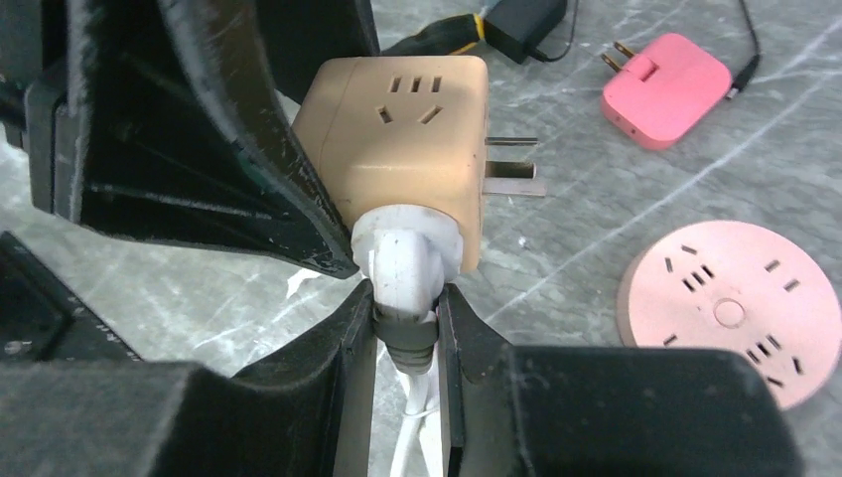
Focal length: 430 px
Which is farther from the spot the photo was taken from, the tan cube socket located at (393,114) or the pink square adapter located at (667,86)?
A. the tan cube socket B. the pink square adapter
B.
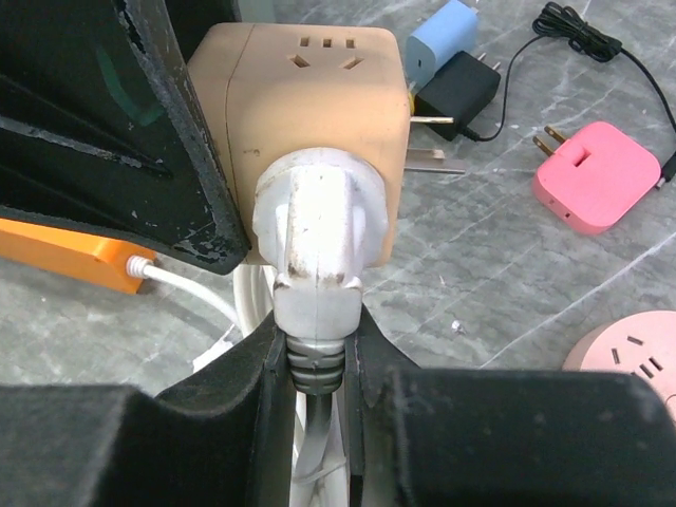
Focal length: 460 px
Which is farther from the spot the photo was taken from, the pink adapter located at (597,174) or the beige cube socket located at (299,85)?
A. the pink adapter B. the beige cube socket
A.
